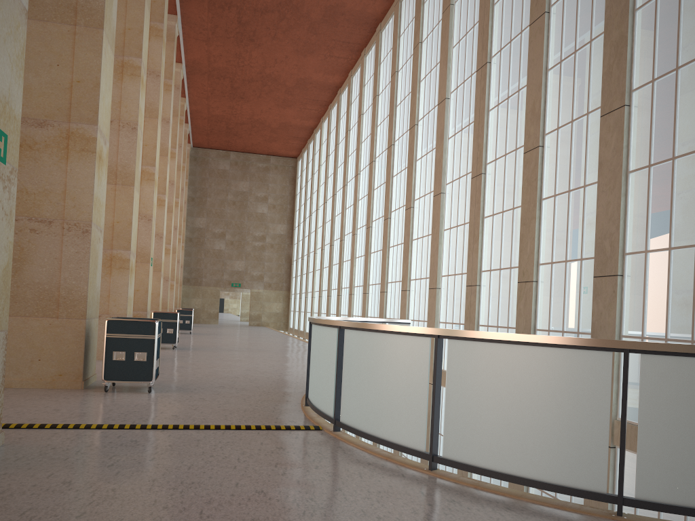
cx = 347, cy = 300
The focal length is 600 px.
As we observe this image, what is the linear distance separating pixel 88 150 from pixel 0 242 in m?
6.15

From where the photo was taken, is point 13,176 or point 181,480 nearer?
point 181,480

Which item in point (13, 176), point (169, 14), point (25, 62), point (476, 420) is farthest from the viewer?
point (169, 14)

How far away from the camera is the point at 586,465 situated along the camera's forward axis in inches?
243

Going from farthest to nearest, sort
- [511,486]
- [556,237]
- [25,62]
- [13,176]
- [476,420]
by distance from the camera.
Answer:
[511,486]
[556,237]
[25,62]
[13,176]
[476,420]

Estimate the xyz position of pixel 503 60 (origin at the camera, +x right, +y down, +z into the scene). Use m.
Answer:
(4.70, -7.18, 18.03)

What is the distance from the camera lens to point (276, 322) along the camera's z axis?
6091 centimetres

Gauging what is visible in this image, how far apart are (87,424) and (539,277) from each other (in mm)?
11188

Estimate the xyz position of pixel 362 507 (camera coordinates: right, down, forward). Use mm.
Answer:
(143, 2042, 5897)

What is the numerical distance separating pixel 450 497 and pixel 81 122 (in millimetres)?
10918

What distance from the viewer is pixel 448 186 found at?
21.8 metres

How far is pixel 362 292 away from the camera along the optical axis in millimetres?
32956

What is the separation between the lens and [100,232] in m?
13.8

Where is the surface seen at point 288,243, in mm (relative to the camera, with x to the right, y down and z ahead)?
(-6056, -5711, 61249)

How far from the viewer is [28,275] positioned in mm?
12469

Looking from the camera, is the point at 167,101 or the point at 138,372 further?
the point at 167,101

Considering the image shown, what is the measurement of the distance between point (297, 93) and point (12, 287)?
112ft

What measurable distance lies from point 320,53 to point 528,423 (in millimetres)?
33828

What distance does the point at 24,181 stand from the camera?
12.5m

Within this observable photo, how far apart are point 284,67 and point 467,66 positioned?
20697 millimetres

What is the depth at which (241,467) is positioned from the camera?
7.14 meters

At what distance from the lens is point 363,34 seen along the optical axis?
33.4m
